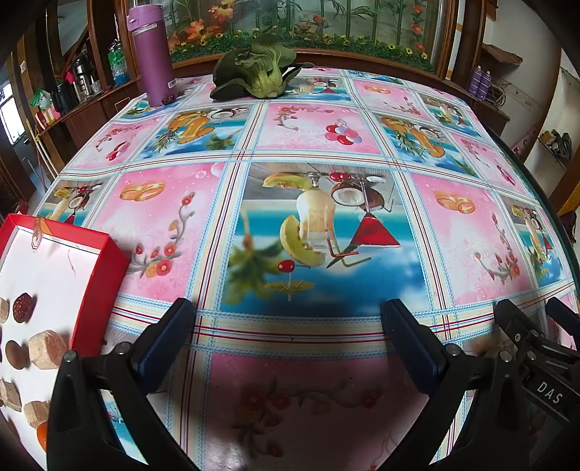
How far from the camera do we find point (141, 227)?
144 millimetres

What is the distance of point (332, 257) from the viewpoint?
131 mm

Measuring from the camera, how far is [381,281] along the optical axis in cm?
12.1

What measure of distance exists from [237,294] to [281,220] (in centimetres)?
5.7

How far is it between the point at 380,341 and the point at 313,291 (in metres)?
0.05

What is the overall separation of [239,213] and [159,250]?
0.201ft

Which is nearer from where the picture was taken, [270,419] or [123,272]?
[270,419]

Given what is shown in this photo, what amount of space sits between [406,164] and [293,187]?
0.12 meters

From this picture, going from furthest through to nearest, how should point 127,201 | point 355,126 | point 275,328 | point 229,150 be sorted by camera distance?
point 355,126 > point 229,150 > point 127,201 > point 275,328

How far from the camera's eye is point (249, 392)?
0.284 feet

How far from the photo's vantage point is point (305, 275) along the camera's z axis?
0.12 metres

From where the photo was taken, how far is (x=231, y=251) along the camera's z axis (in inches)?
5.22

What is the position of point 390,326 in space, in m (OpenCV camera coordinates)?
(0.051, 0.043, 0.096)

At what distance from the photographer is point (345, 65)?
0.84 m

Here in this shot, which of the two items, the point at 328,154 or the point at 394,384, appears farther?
the point at 328,154

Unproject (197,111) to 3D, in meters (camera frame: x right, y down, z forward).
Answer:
(-0.130, -0.183, 0.265)

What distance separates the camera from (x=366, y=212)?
0.15 metres

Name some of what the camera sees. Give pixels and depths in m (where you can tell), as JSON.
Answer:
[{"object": "upright purple flask", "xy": [152, 54]}, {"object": "red box", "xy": [98, 275], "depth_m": 0.095}, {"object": "printed tablecloth", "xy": [312, 145], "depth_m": 0.201}, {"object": "leafy green vegetable", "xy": [254, 71], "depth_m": 0.236}]
